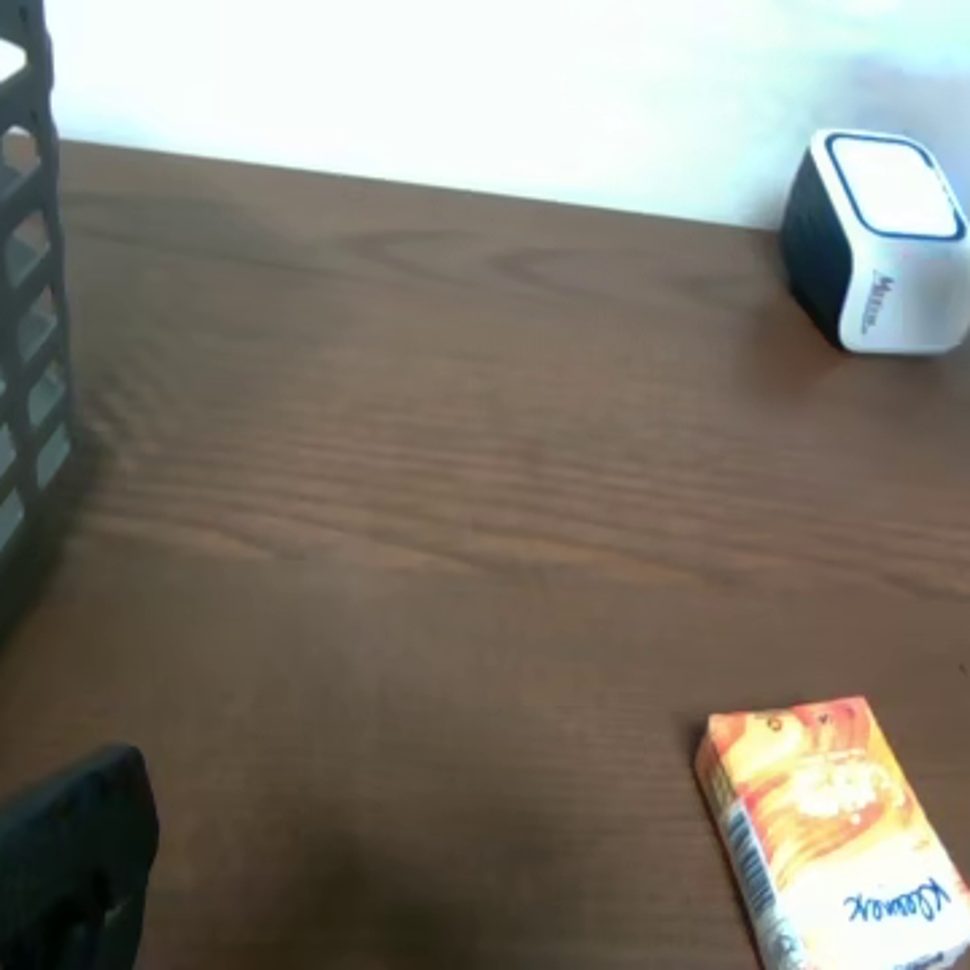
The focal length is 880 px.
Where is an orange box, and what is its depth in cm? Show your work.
Pixel: (842, 828)
Opposite edges: (732, 875), (923, 809)
Size in pixels = sqrt((923 - 732)**2 + (875 - 809)**2) = 202 px
Actual size ~ 5.9 cm
Distance = focal length * actual size / size in pixels = 880 * 5.9 / 202 = 25.7 cm
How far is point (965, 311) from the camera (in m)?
0.490
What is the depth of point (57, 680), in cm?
26.5
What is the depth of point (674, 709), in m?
0.299
